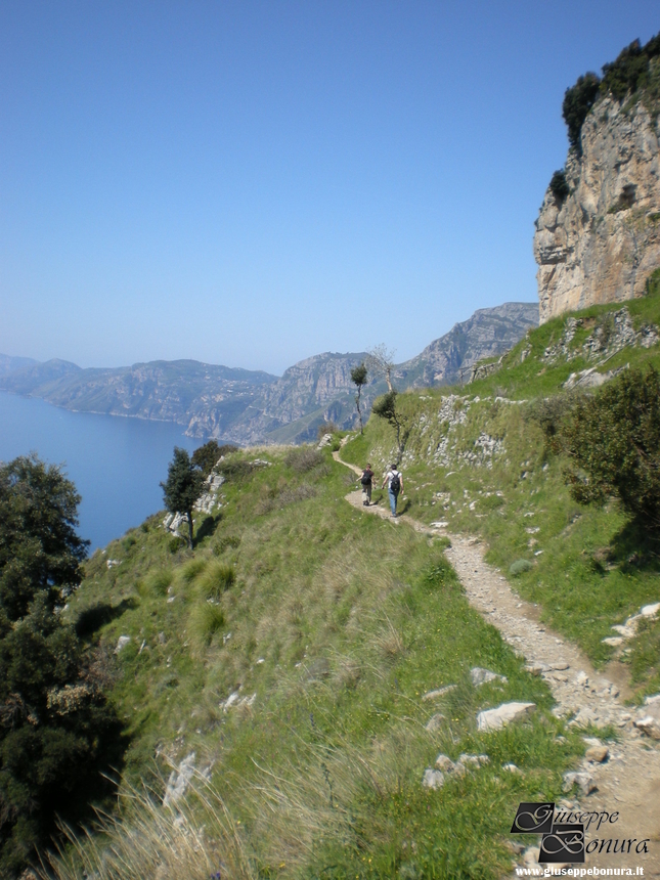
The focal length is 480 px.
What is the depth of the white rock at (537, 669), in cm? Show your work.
Opposite edges: (524, 669), (549, 665)
Physical size ≈ 34.3 cm
Apparent size = √((549 - 524)² + (669 - 665)²) = 25 px
Distance = focal length · physical size / apparent size = 480 · 34.3 / 25 = 658.6 cm
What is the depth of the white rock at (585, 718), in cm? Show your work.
Opposite edges: (569, 723), (596, 723)
Physical size ≈ 28.9 cm
Apparent size = 596 - 569 = 27 px
Distance = focal length · physical size / apparent size = 480 · 28.9 / 27 = 513.8 cm
